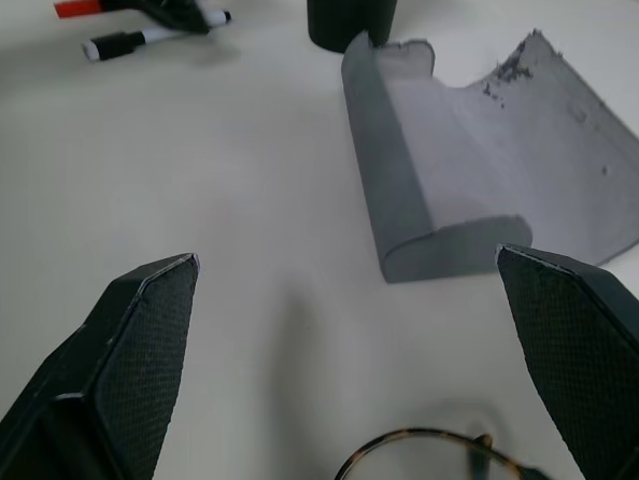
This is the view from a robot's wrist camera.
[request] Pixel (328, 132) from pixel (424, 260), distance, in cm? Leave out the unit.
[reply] 10.4
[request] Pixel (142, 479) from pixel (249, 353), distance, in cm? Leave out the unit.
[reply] 7.9
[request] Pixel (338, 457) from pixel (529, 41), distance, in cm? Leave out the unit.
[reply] 23.9
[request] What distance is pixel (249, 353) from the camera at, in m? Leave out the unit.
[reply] 0.145
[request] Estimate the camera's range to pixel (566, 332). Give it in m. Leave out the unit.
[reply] 0.075
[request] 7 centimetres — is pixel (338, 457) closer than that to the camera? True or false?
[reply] false
